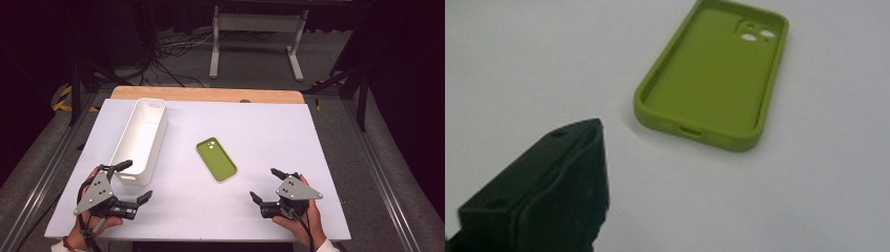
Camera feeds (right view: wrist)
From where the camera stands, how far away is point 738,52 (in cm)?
29.6

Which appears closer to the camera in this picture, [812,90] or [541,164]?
[541,164]

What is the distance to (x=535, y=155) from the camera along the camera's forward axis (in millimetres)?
84

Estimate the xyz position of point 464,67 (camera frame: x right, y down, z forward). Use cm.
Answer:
(-11.7, -3.5, 26.6)

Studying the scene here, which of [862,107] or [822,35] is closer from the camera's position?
[862,107]

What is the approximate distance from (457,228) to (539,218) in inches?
5.50

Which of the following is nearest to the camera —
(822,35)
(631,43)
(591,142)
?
(591,142)

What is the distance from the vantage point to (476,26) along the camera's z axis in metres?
0.30

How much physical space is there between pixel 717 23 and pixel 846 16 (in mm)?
134

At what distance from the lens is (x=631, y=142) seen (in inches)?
9.10

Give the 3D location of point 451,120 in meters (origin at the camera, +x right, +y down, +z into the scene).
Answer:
(-0.109, -0.003, 0.235)

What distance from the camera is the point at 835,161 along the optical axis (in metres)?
0.23

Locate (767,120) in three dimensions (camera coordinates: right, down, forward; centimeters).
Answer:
(6.1, -0.3, 24.9)

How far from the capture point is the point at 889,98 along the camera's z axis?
27.5cm

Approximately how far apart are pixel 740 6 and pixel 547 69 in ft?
0.51

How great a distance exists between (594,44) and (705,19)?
8.8 cm

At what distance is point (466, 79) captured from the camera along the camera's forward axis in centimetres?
25.9

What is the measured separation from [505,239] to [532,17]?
0.27 meters

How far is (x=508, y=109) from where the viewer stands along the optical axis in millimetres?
243

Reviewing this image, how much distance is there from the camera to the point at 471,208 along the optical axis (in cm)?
6.7

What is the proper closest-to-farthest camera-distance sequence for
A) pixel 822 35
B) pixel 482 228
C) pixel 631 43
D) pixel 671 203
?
pixel 482 228, pixel 671 203, pixel 631 43, pixel 822 35

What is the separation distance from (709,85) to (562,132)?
18.1 centimetres

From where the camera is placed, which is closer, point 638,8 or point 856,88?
point 856,88
